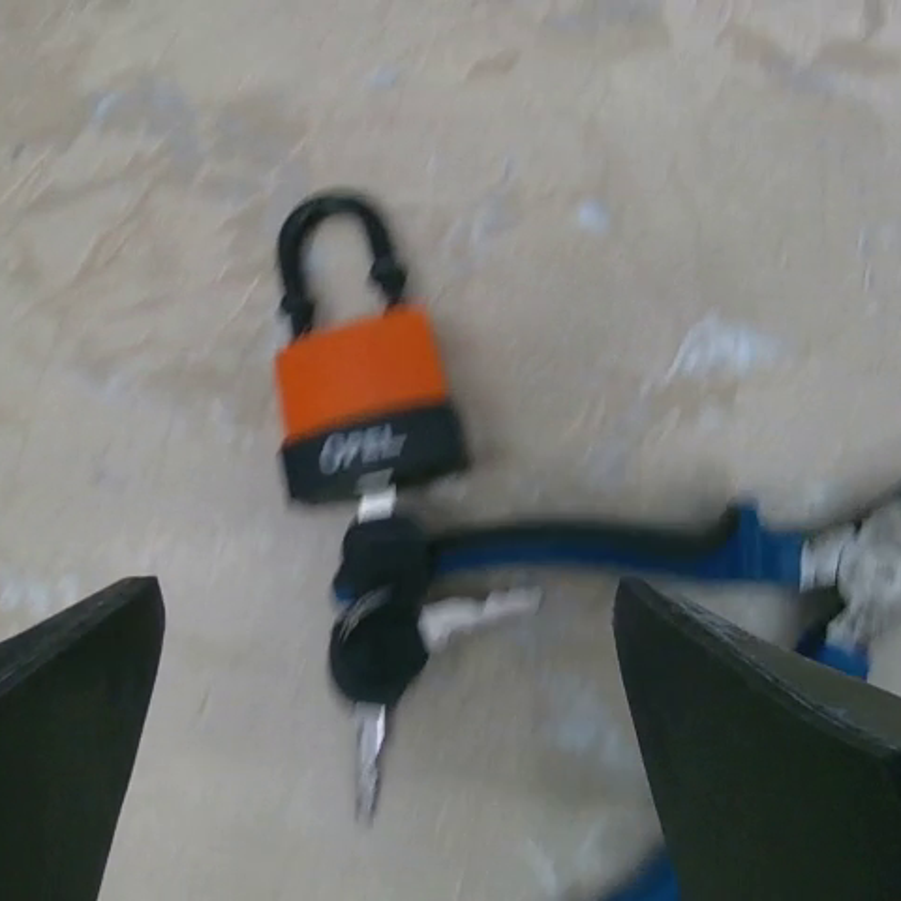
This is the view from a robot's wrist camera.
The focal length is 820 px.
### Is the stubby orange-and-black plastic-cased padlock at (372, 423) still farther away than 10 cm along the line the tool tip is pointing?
No.

